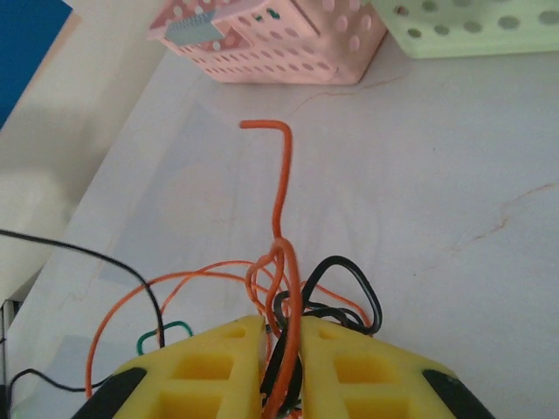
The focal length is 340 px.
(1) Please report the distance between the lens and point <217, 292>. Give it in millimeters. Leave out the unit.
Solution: 229
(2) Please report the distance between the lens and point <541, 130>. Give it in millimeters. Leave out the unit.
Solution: 137
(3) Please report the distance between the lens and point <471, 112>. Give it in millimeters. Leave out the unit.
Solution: 161
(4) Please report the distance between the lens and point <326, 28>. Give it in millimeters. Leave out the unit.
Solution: 185
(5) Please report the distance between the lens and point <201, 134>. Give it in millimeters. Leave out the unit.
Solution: 344
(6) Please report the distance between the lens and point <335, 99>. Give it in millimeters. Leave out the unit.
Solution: 229
